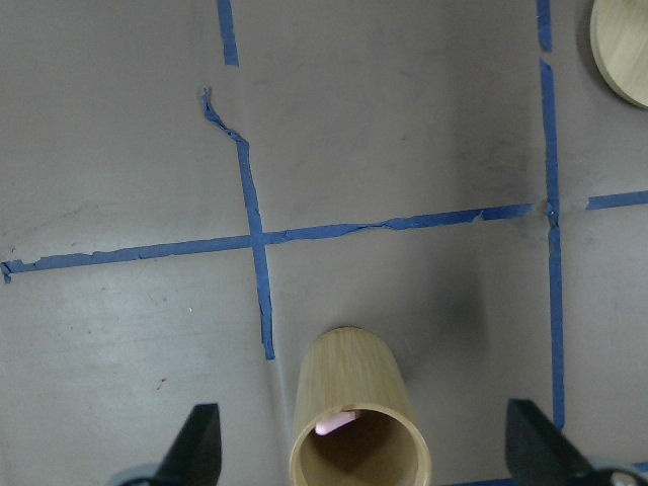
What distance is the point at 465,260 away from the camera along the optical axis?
0.377 metres

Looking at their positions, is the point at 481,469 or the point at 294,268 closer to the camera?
the point at 294,268

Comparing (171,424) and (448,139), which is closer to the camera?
(448,139)

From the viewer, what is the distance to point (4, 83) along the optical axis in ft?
1.152

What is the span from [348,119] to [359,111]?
0.010 m

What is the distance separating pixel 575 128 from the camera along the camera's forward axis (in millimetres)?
361

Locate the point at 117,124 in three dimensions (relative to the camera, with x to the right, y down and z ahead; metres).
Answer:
(-0.162, -0.088, 0.357)

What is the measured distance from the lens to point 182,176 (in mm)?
364

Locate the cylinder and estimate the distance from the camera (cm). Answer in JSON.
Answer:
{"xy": [356, 426], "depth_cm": 36.7}

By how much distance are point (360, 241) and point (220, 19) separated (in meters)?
0.197

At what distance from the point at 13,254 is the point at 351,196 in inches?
10.78

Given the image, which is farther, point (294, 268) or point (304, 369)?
point (294, 268)

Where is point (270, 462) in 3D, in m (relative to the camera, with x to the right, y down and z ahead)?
(-0.051, 0.192, 0.404)

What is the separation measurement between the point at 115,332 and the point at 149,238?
0.085 m

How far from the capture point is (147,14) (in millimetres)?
344

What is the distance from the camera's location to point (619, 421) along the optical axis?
401 mm

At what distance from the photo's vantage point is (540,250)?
37.6cm

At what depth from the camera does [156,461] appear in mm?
403
